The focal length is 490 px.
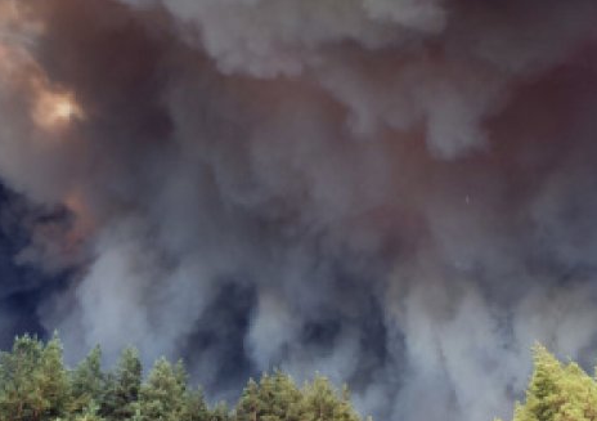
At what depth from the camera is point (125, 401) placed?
62721 millimetres

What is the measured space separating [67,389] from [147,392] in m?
13.0

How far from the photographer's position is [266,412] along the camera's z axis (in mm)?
66189

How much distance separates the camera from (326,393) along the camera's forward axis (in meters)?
69.0

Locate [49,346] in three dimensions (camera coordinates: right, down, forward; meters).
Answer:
(-23.04, 12.36, 49.87)

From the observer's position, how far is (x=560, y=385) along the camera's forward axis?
5299 centimetres

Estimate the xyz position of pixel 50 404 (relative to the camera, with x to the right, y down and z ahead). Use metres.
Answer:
(-19.75, 15.32, 43.52)

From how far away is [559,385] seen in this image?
5300 cm

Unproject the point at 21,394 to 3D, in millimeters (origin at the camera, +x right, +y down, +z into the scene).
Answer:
(-21914, 14338, 43165)

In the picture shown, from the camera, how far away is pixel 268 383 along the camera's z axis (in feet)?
225

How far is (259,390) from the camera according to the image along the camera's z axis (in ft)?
220

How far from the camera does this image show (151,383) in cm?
5935

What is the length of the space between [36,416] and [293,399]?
31.3 m

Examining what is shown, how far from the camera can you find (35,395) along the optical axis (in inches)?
1680
